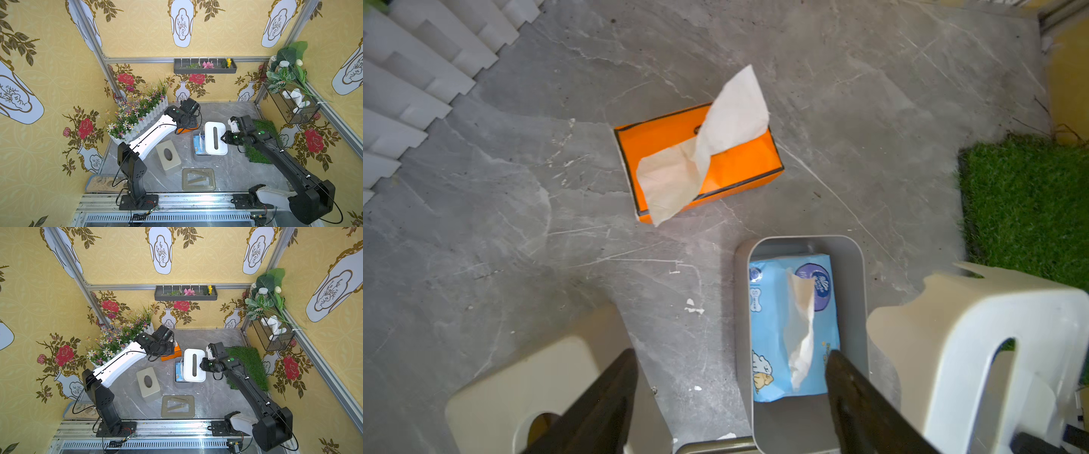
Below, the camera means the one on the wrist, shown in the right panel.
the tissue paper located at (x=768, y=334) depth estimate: 10.0 inches
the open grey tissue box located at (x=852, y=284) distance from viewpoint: 10.5 inches
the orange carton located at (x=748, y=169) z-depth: 9.9 inches
